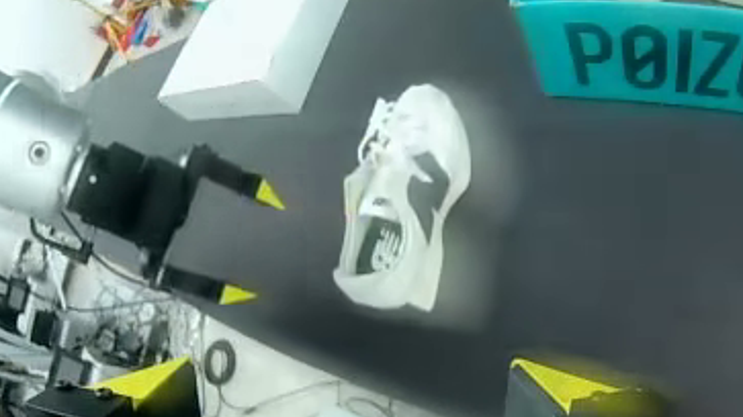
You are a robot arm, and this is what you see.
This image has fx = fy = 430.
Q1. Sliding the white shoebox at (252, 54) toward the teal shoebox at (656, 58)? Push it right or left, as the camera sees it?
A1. right

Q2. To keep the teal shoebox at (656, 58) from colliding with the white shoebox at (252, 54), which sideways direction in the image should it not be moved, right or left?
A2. left

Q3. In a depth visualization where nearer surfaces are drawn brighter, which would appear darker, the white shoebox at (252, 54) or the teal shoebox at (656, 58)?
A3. the white shoebox

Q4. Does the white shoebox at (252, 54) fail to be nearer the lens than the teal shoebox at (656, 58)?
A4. yes

